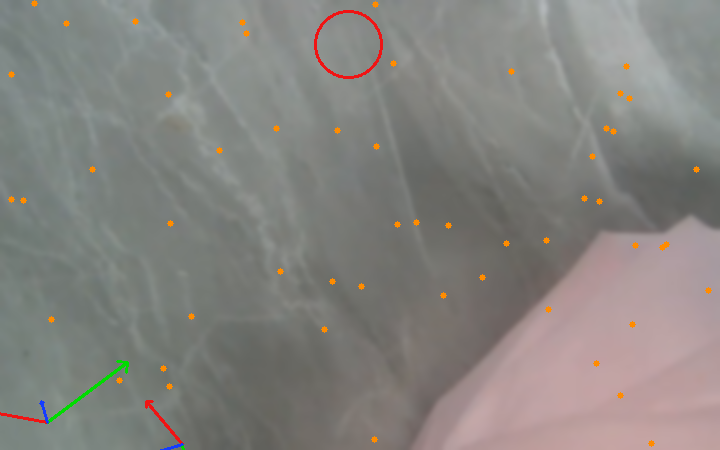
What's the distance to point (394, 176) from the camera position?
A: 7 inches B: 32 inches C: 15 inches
A: 7 inches

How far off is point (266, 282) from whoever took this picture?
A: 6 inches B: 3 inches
A: 6 inches

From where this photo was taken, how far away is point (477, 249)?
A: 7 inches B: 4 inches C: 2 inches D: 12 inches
A: 7 inches

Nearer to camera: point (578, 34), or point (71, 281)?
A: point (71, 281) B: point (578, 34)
A: point (71, 281)

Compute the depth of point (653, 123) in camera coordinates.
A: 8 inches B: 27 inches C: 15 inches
A: 8 inches

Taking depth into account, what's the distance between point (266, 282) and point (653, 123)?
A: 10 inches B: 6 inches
B: 6 inches

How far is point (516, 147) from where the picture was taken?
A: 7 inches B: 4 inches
A: 7 inches

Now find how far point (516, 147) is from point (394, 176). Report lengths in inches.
2 inches.

